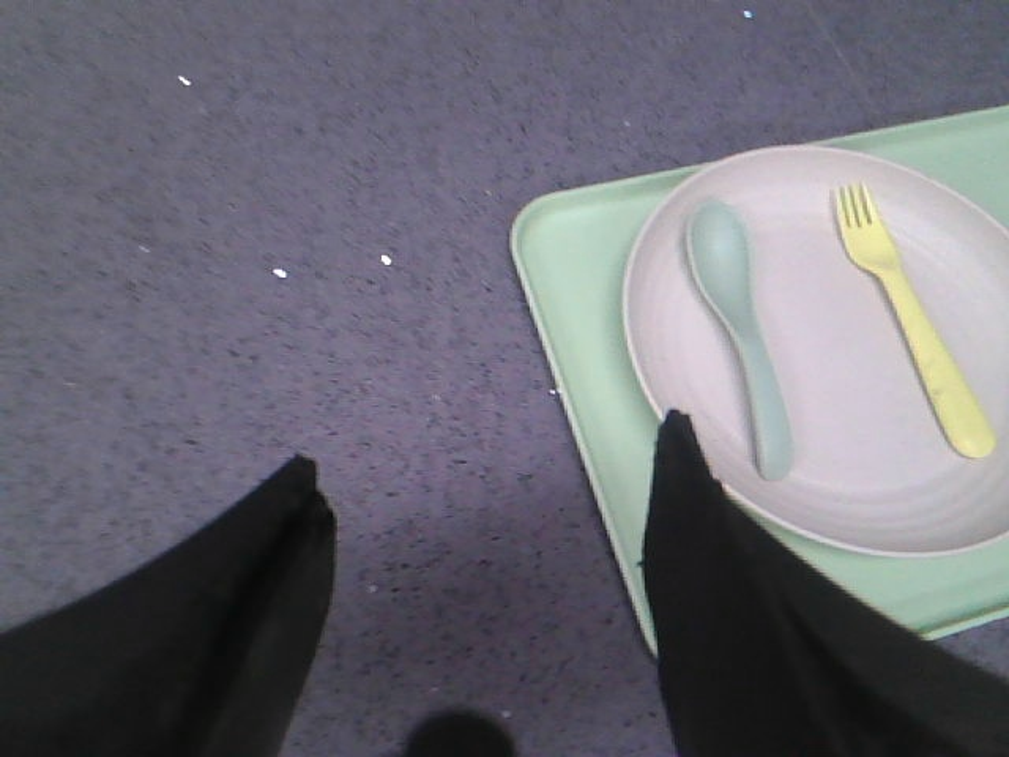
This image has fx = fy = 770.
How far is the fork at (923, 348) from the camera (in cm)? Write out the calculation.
Physical size: about 16.2 cm
Edges: (840, 187), (979, 456)
Size in the image = sqrt((979 - 840)^2 + (456 - 187)^2) = 303 px
Depth = focal length * physical size / size in the image = 770 * 16.2 / 303 = 41.2 cm
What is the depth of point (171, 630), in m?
0.072
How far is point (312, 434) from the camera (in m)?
0.376
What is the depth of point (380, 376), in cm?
39.2
